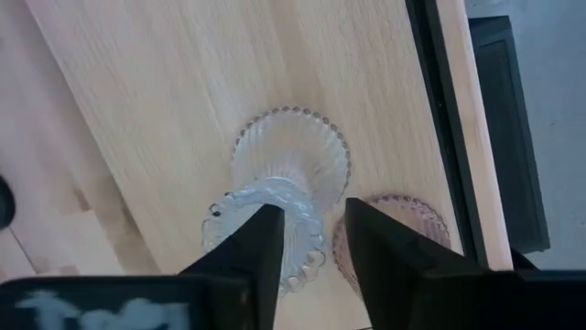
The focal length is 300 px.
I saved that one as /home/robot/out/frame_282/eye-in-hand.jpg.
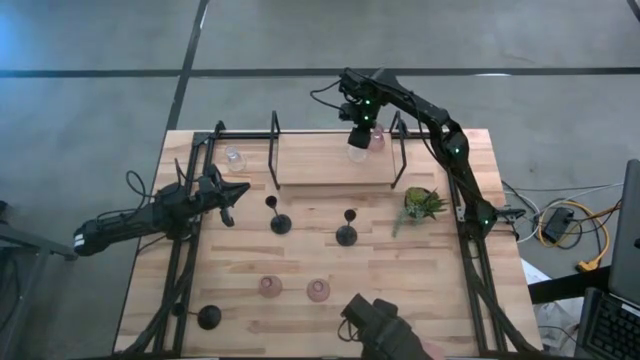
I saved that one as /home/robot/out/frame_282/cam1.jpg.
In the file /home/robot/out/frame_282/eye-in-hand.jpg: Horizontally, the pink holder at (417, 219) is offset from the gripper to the right.
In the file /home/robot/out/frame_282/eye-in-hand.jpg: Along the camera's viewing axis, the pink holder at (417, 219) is 16.7 centimeters out.
